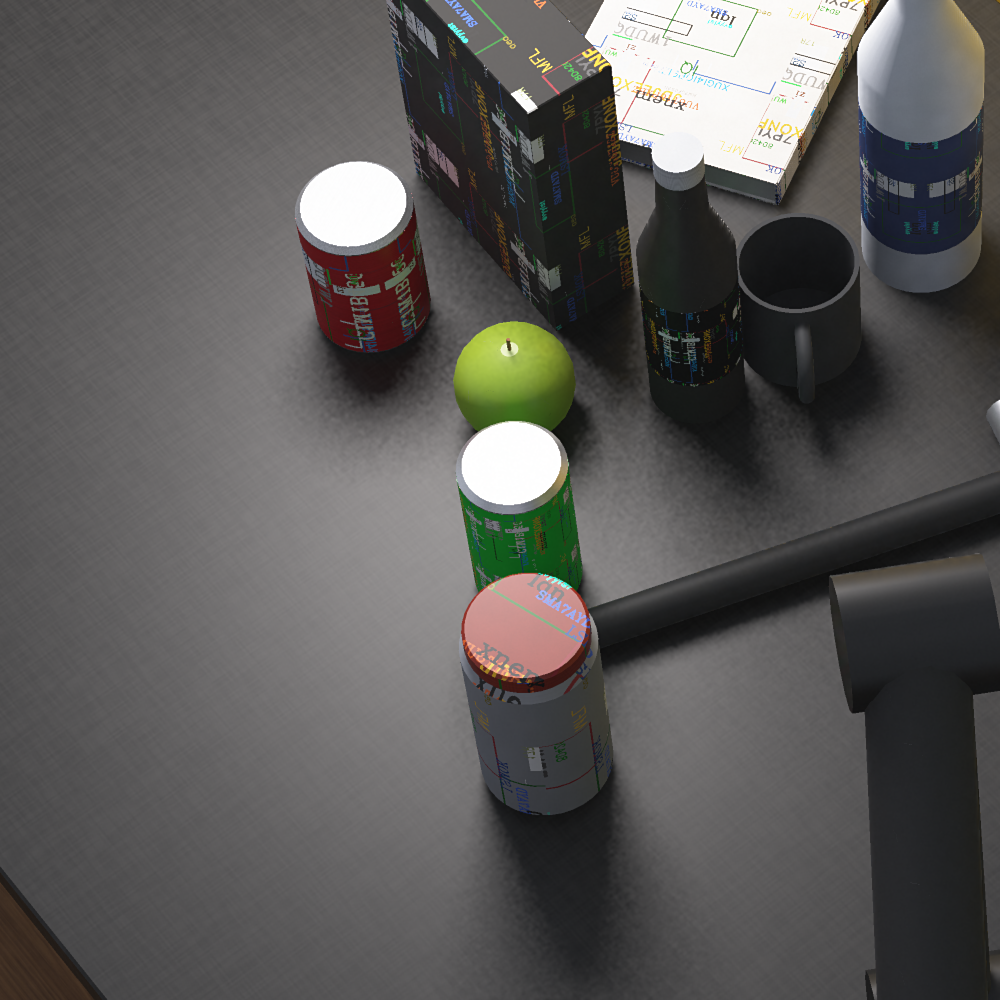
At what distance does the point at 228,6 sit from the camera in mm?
2634

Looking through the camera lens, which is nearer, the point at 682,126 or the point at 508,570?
the point at 508,570

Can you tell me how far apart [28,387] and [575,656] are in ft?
1.64

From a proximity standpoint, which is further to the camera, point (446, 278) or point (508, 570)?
point (446, 278)

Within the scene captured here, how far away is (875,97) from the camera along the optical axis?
90.81 inches

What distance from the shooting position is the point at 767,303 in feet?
7.73

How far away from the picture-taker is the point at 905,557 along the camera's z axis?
2.34 m

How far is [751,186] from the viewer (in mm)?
2494

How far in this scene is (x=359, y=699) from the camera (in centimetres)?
231.6

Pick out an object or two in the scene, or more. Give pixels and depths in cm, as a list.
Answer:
- bottle (689, 291): 229.3 cm

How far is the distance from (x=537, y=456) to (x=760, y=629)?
0.18 meters

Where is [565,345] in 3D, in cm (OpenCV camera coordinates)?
(4.2, -9.8, 244.9)

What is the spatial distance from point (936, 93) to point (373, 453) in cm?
41.8

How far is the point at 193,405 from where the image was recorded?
2.45 meters

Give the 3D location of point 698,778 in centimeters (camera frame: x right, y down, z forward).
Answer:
(11.6, 16.3, 226.5)

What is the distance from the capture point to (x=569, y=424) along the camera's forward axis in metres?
2.41

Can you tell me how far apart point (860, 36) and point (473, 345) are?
0.38m
